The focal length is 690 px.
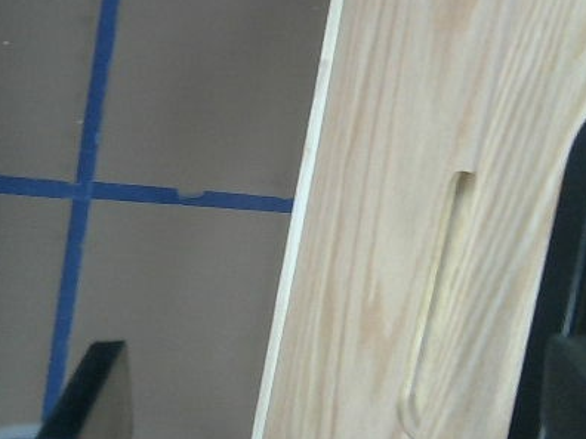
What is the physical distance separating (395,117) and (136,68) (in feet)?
0.469

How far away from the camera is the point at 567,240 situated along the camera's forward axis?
205 mm

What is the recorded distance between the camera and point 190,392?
439 millimetres

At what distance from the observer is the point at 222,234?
419 millimetres

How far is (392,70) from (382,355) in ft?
0.459

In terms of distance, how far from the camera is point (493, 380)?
10.14 inches

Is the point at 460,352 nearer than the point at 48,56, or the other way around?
the point at 460,352

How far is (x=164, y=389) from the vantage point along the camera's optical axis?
43.2cm

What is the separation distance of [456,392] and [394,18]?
0.185 m

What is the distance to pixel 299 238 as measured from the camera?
0.426 metres

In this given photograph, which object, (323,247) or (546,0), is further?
(323,247)

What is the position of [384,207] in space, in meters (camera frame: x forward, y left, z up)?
(0.342, -0.045, 0.006)

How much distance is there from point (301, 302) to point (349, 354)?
64 mm

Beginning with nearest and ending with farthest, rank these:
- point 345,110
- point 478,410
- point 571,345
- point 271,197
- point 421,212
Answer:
1. point 571,345
2. point 478,410
3. point 421,212
4. point 345,110
5. point 271,197

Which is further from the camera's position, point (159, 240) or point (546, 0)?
point (159, 240)

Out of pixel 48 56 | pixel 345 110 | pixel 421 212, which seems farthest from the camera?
pixel 345 110

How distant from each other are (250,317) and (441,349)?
18.0cm

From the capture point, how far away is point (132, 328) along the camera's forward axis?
41.2cm

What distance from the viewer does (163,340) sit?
0.422m

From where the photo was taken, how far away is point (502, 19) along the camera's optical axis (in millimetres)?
269

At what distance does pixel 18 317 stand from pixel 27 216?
0.189 feet

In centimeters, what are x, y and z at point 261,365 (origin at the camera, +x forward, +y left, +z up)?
(45.6, 2.1, -9.6)

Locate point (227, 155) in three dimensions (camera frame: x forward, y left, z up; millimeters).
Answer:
(407, 39, 38)
